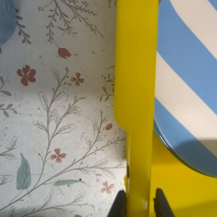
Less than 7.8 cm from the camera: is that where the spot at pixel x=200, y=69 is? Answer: no
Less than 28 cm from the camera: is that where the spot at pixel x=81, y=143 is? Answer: yes
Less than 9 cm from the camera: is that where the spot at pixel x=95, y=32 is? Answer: no
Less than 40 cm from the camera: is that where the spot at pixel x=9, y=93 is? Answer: yes
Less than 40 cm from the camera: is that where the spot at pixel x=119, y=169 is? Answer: yes
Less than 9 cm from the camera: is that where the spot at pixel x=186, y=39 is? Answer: no
